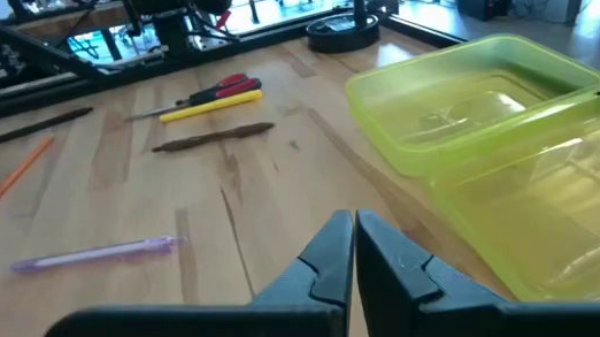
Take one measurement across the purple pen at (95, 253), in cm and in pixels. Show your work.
True size ≈ 13.8 cm
Endpoints: (11, 266), (175, 242)
Size in pixels = √((175 - 11)² + (266 - 242)²) = 166 px
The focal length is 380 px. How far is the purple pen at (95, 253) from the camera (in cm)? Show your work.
Depth = focal length · true size / size in pixels = 380 · 13.8 / 166 = 31.6 cm
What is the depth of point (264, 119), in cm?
45.6
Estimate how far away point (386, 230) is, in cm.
9.0
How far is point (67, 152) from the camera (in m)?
0.462
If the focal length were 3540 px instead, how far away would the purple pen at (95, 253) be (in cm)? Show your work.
Depth = focal length · true size / size in pixels = 3540 · 13.8 / 166 = 294.3 cm
